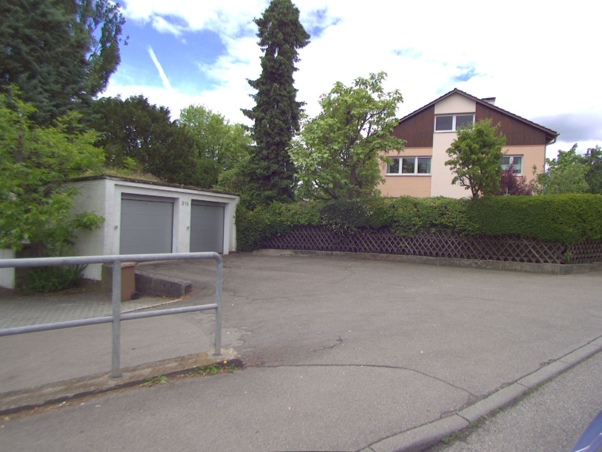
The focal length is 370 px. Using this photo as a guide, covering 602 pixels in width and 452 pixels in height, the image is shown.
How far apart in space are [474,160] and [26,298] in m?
13.1

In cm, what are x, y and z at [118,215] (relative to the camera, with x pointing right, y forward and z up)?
(-538, 1125, 31)

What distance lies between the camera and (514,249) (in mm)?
11330

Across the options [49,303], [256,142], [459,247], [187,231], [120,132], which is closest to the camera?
[49,303]

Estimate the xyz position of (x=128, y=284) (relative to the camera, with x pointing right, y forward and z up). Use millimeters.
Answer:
(-4362, 9641, -1431)

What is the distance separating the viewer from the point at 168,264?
12205mm

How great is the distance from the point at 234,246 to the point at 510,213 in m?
10.7

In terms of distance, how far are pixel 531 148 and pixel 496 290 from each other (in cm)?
1671

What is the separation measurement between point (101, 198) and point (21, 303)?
124 inches

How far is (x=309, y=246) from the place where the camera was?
50.0 feet

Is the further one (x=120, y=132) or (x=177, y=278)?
(x=120, y=132)

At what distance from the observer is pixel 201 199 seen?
48.5 ft

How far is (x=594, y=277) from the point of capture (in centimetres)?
964

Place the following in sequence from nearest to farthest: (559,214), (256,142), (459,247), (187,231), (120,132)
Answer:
(559,214) < (459,247) < (187,231) < (256,142) < (120,132)

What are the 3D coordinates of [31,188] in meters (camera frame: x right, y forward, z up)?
(-7.15, 10.19, 0.97)

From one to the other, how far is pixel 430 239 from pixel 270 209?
6.56 m

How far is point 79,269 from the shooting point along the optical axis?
1117cm

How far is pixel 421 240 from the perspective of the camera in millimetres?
12833

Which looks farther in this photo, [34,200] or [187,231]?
[187,231]

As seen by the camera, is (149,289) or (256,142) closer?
(149,289)

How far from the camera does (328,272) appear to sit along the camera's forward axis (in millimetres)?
10753

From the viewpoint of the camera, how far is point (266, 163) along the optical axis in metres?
15.9

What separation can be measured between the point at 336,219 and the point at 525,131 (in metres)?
14.6
